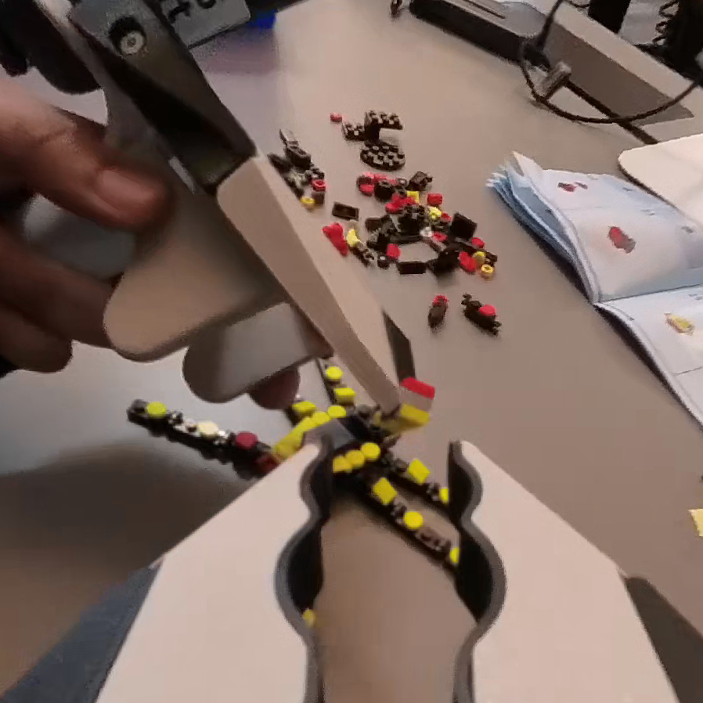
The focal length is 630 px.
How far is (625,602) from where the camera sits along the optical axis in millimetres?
80

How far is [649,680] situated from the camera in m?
0.067

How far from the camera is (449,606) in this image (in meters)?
0.229

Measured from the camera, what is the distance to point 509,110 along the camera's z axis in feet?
1.926

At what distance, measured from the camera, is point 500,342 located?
35.7 cm

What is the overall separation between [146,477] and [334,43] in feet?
1.567

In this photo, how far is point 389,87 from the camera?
0.576m

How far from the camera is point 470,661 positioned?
72mm

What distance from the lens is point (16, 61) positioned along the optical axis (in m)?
0.251

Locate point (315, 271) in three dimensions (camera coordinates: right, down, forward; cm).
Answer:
(-0.8, -1.7, 15.7)

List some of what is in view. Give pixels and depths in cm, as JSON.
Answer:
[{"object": "table", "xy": [614, 463], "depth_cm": 30.1}, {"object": "open booklet", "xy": [658, 302], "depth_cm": 39.9}, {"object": "black-and-yellow model", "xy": [375, 482], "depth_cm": 25.5}]

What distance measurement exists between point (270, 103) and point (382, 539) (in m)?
0.371

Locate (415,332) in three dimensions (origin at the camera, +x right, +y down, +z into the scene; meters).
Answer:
(0.036, -0.007, 0.350)
